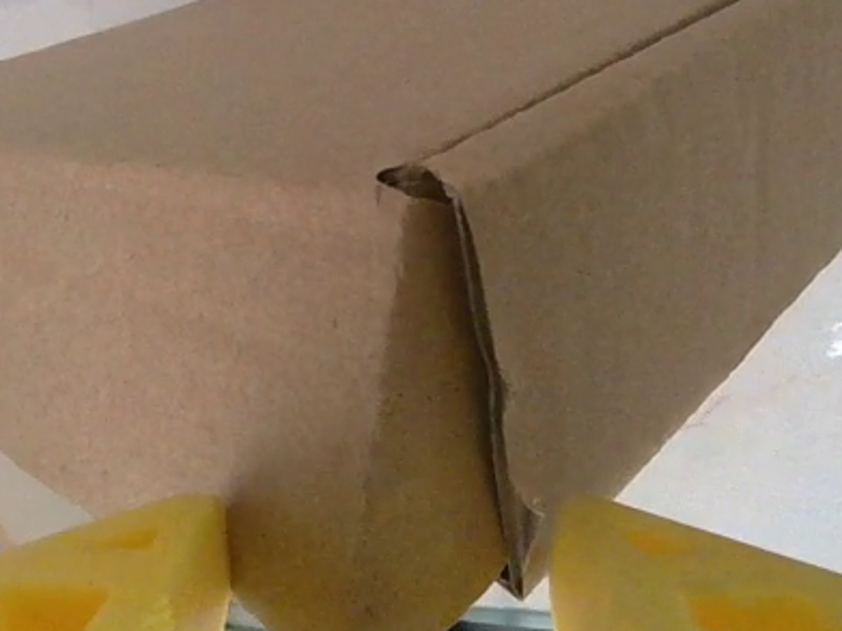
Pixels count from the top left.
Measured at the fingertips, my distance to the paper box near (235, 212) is four centimetres.
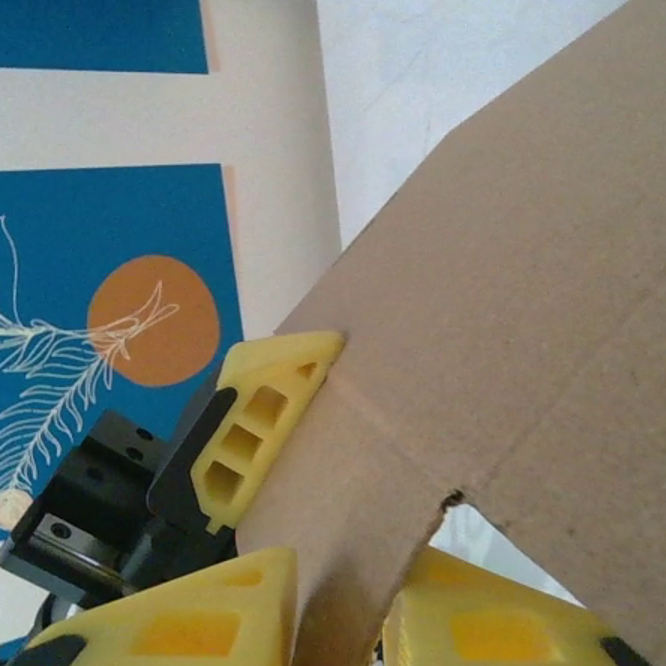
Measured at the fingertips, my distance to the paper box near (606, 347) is five centimetres.
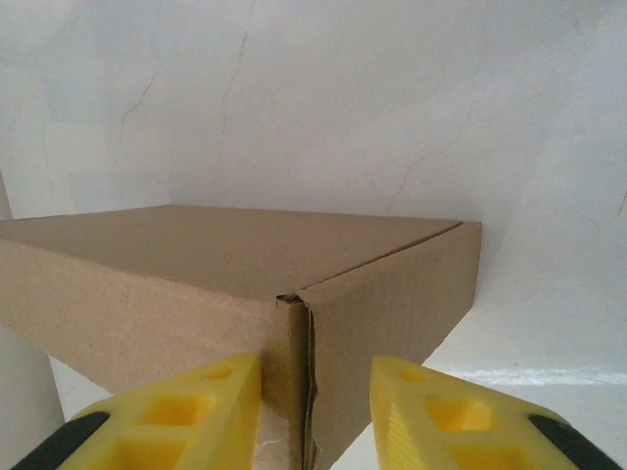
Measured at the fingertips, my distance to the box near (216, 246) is eight centimetres.
